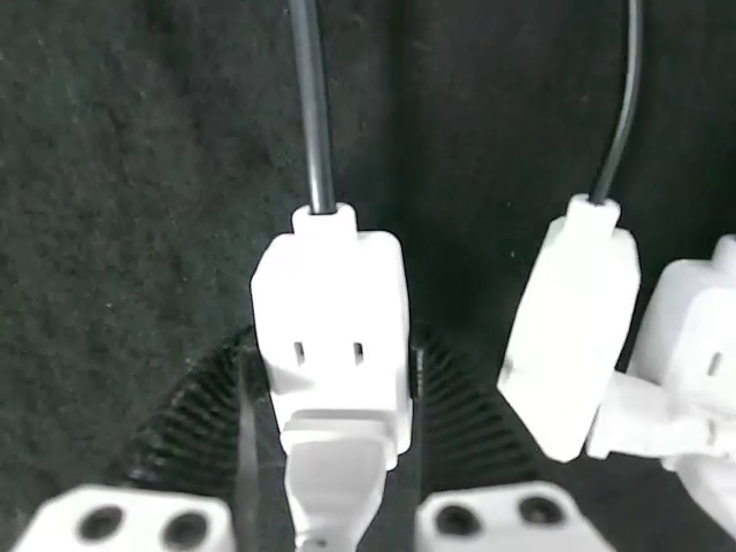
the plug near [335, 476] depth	4 in.
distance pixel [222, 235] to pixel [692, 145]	4 in.
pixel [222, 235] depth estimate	5 in.
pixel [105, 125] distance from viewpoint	5 in.
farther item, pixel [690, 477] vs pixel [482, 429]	Pixel [690, 477].
